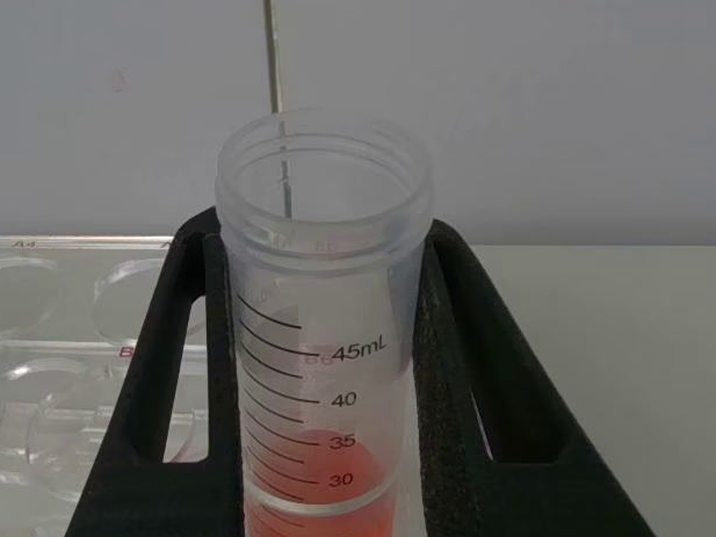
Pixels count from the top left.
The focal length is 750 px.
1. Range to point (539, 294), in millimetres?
approximately 296 millimetres
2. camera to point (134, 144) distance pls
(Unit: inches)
approximately 11.1 inches
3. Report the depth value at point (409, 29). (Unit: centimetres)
approximately 25.8 centimetres
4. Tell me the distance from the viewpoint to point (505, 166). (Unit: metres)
approximately 0.294 metres
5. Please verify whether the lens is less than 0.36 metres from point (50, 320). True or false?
true
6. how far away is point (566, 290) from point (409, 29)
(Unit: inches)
approximately 4.6 inches
